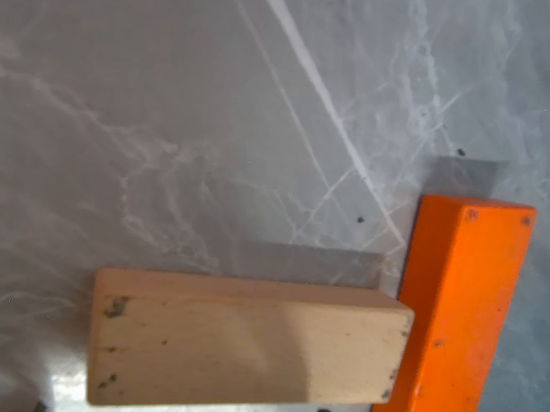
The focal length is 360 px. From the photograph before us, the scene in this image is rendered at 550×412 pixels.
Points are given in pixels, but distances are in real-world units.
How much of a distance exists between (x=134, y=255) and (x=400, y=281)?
0.288 feet

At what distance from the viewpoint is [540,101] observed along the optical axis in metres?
0.141

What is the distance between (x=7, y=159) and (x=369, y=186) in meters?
0.098

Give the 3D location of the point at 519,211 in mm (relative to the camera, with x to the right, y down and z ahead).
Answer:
(67, 2, 124)

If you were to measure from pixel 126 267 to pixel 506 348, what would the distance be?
0.494ft

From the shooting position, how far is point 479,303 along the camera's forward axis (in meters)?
0.126

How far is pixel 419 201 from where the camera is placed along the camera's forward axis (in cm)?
12.6

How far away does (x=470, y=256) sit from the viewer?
0.119 m

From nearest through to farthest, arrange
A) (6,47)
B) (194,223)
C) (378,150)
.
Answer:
(6,47)
(194,223)
(378,150)

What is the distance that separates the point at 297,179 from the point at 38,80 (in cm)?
6.9

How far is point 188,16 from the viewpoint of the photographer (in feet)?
0.272

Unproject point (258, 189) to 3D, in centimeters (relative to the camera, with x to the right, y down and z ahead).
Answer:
(-0.6, -0.4, 9.9)

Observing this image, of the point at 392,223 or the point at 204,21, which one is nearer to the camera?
the point at 204,21

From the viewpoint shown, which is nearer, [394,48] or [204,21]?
[204,21]

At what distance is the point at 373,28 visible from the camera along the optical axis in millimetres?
107

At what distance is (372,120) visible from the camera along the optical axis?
0.368 feet

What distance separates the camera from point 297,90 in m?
0.100
